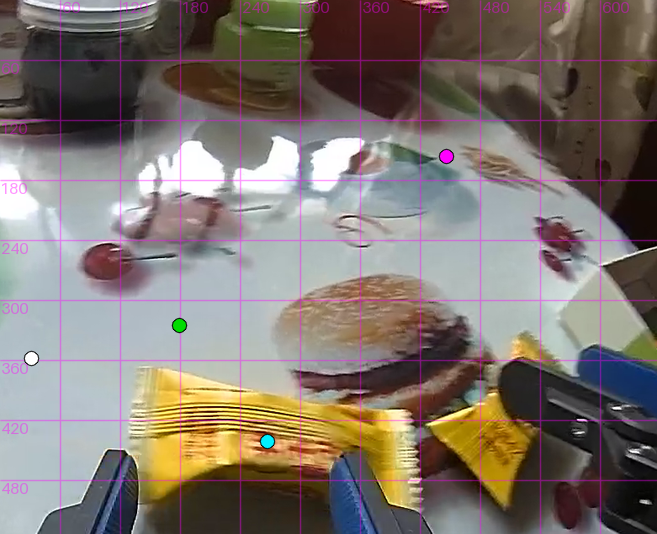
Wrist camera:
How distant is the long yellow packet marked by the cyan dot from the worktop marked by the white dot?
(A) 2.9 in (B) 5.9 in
(A)
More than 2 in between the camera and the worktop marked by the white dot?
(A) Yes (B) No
(A)
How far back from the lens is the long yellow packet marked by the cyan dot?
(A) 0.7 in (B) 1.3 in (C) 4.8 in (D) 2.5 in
(C)
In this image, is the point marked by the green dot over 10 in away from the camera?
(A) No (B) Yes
(A)
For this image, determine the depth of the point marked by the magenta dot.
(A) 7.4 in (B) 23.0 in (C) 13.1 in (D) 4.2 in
(C)
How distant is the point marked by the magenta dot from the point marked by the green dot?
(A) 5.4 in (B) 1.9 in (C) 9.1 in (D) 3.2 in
(C)
